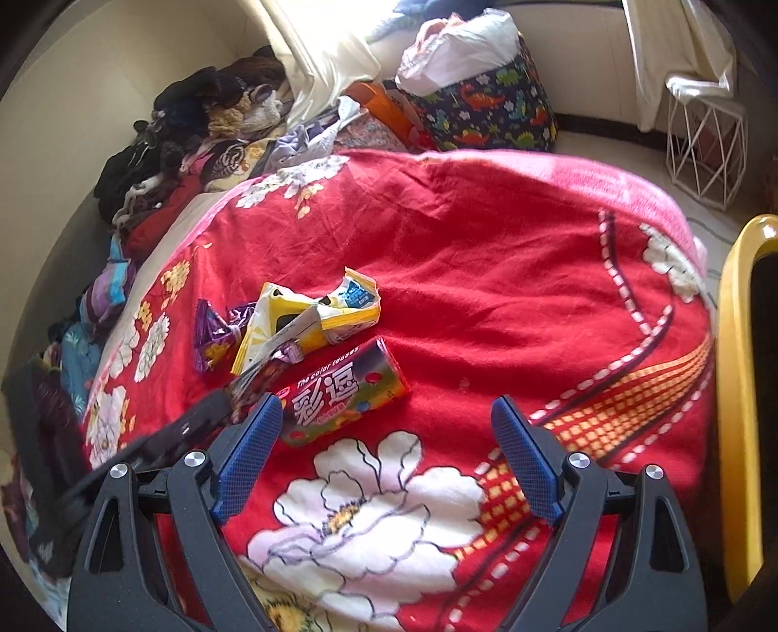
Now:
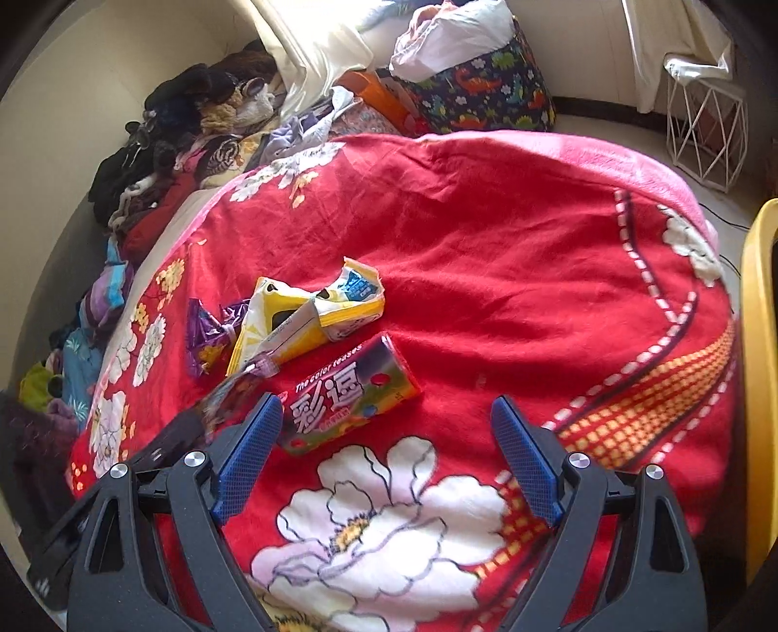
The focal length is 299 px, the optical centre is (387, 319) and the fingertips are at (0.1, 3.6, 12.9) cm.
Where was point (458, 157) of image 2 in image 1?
[454, 178]
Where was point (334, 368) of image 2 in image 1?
[332, 367]
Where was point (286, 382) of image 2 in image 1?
[288, 379]
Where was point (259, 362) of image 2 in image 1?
[264, 361]
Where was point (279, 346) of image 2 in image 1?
[283, 347]
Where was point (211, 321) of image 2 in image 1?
[218, 321]
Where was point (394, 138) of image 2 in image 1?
[396, 155]
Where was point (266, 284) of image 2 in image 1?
[272, 289]
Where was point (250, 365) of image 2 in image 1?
[255, 363]
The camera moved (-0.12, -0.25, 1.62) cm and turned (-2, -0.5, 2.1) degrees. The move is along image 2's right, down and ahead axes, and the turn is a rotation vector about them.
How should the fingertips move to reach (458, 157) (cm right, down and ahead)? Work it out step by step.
In image 1: (454, 178)
Lens distortion: too large to triangulate
Estimated depth ≈ 18.2 cm
Right of the camera ≈ 4.9 cm
Down from the camera ≈ -11.2 cm
Offset = (right, down, depth) - fingertips = (4.9, -11.2, 18.2) - (0.1, 3.6, 12.9) = (4.8, -14.8, 5.3) cm
Would closing now pinch that exact spot? no
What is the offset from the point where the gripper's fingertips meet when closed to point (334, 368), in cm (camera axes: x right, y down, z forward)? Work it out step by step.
In image 1: (332, 367)
Lens distortion: small
Corrected for the turn = (332, 367) rotated by (2, 0.5, -2.1) degrees = (337, 358)
Shift in y = 358 - 368 = -10 px
Pixels from centre = 358 - 319 = 39 px
Depth = (focal length * move down - pixels from centre * move ahead) / shift = (299 * (-0.25) - 39 * 1.62) / (-10) = (-74.75 - 63.18) / (-10) = -137.93 / (-10) = 13.8 cm
Right of the camera = (x - centre x) * depth / focal length = (334 - 387) * 13.8 / 299 = -2.4 cm
Down from the camera = (y - centre y) * depth / focal length = (368 - 319) * 13.8 / 299 = 2.3 cm
Offset = (right, down, depth) - fingertips = (-2.4, 2.3, 13.8) - (0.1, 3.6, 12.9) = (-2.5, -1.3, 0.9) cm
Would closing now pinch that exact spot? maybe
